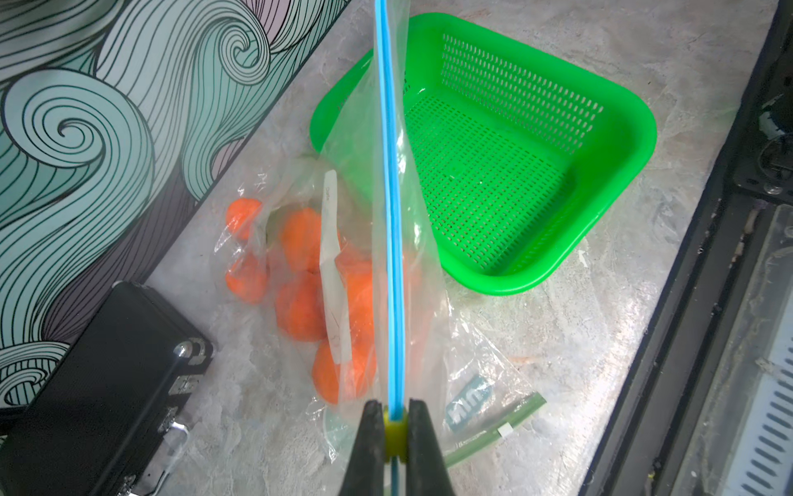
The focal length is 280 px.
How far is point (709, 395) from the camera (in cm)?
27.8
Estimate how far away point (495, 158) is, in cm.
41.3
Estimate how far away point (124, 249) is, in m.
0.514
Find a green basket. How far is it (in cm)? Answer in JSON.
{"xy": [533, 138], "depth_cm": 40.1}
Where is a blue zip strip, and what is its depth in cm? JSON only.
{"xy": [397, 412], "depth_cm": 8.5}
